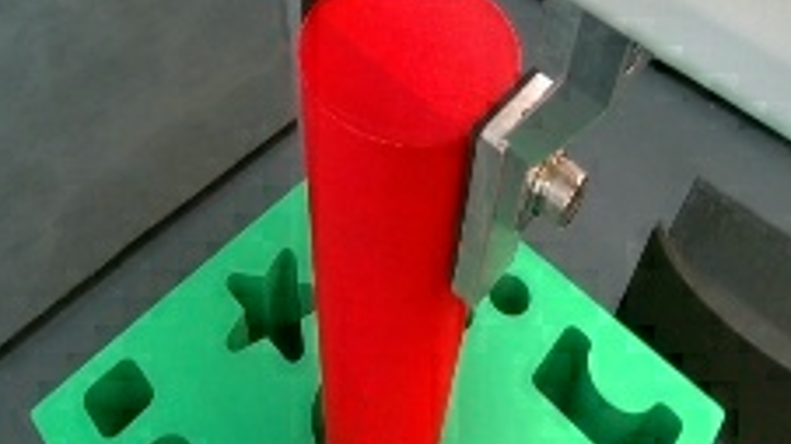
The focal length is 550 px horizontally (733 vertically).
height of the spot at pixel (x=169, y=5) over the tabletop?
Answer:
roughly 7.7 centimetres
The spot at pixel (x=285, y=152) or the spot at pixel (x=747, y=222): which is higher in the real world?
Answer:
the spot at pixel (x=747, y=222)
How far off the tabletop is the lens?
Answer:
roughly 27.0 centimetres
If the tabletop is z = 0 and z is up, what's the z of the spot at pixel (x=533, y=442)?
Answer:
roughly 5.0 centimetres
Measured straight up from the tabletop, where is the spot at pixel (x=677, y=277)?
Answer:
roughly 5.9 centimetres
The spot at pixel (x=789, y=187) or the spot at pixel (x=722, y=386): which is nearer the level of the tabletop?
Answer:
the spot at pixel (x=789, y=187)
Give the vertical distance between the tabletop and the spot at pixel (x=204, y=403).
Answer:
roughly 4.9 centimetres
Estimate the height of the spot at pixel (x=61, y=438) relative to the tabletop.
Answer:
roughly 5.0 centimetres
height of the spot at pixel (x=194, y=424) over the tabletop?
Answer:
roughly 5.0 centimetres
